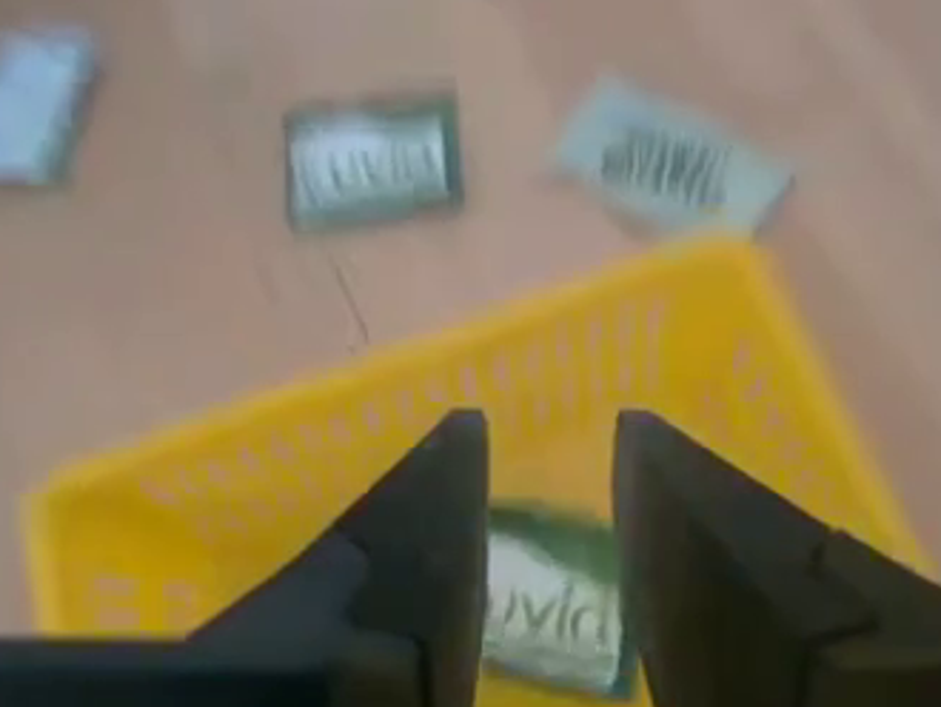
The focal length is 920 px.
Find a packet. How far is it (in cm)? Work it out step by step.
Location: (540, 608)
Edges: (558, 688), (567, 512)
Span in the image = √((567 − 558)² + (688 − 512)²) = 176 px
True span ≈ 3.8 cm
Depth = focal length × true span ÷ span in the image = 920 × 3.8 ÷ 176 = 19.9 cm
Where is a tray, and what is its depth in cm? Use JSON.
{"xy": [175, 517], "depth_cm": 19.9}
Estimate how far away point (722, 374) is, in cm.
19.9
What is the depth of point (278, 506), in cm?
20.8
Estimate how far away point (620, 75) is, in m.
0.267
